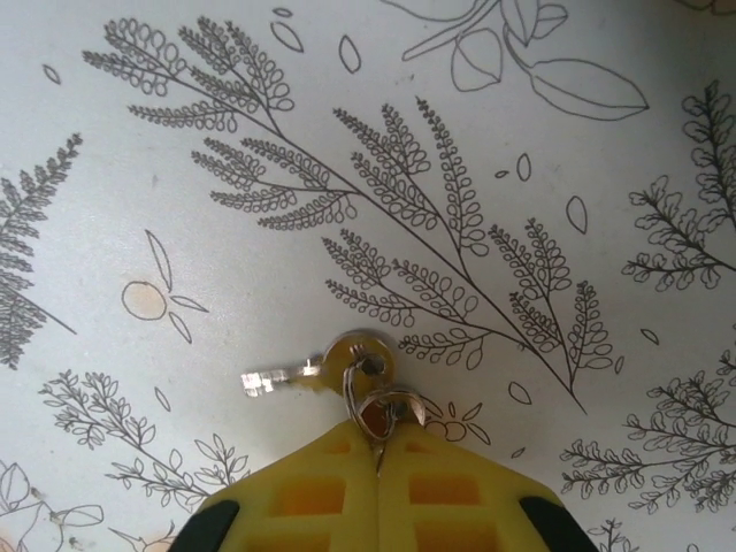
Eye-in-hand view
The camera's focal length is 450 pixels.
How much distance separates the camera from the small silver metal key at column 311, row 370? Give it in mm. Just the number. 89
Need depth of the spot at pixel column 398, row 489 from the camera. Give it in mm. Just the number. 66
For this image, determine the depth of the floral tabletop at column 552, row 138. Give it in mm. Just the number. 76
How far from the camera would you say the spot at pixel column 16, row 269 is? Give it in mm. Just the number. 83
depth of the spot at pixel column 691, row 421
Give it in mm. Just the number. 92
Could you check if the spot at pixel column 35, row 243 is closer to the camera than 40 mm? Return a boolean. false
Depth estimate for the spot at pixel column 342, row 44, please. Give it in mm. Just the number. 71
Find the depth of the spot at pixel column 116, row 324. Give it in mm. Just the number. 86
